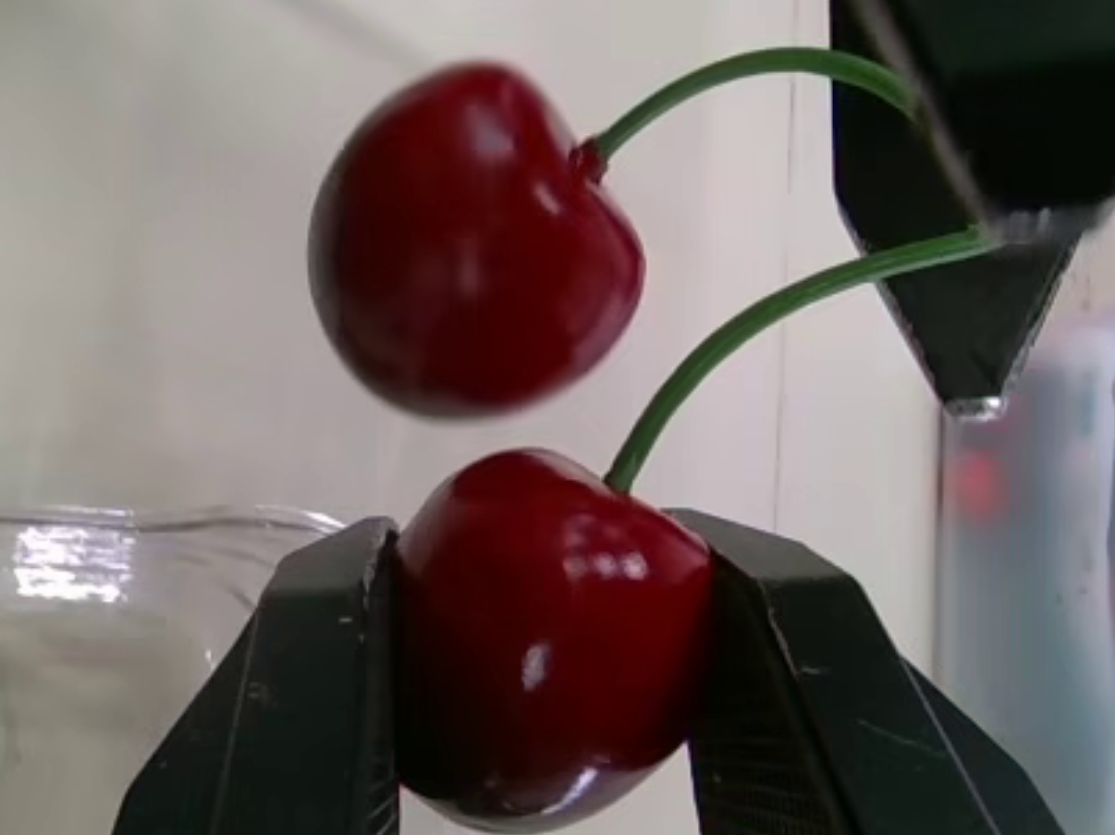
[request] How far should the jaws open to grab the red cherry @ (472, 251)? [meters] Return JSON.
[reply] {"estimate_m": 0.029}
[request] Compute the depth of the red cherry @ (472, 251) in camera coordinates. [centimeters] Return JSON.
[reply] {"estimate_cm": 9.2}
